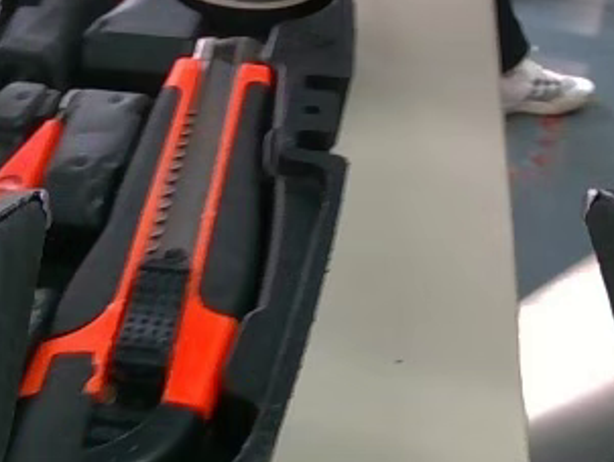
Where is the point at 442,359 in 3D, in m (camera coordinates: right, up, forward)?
(0.030, -0.029, 0.185)

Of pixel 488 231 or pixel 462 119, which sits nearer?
pixel 488 231

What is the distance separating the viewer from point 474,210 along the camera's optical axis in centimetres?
22.6

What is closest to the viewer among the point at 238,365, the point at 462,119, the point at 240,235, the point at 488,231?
the point at 238,365

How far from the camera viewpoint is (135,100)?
21.6 centimetres

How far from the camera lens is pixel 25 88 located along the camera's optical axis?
21.8 centimetres

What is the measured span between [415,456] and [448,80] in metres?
0.150

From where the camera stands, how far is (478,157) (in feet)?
0.803

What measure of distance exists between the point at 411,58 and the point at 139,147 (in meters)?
0.122

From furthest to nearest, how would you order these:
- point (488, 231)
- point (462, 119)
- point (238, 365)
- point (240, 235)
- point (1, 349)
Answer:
point (462, 119), point (488, 231), point (240, 235), point (238, 365), point (1, 349)

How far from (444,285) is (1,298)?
0.137 meters

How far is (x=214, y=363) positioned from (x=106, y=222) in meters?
0.054

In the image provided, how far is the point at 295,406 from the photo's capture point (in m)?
0.173

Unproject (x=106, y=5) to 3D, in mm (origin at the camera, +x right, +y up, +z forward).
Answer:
(-67, 76, 263)

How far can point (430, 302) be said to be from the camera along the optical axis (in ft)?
0.651

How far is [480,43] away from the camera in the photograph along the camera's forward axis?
297 mm

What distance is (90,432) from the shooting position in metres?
0.145

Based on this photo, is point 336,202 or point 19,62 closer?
point 336,202

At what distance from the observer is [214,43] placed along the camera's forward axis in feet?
0.798

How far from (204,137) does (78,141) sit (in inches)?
1.27

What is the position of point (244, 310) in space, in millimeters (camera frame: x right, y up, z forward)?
(-13, -16, 168)

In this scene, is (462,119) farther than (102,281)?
Yes
